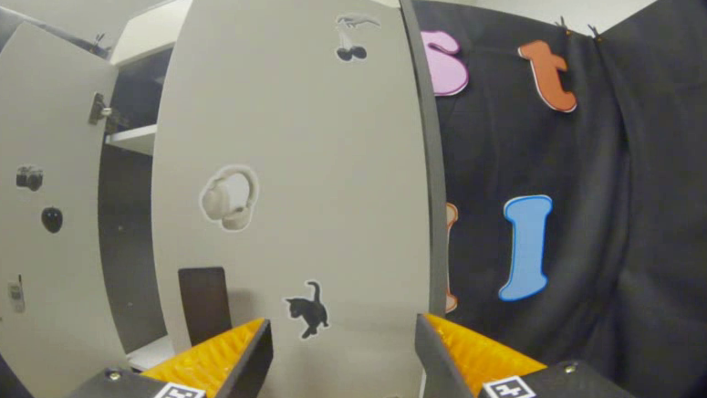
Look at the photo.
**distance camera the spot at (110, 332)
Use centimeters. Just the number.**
30.6

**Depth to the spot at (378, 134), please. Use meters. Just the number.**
0.279

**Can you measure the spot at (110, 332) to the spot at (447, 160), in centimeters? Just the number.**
83.3

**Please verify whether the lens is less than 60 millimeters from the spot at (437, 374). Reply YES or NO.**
NO

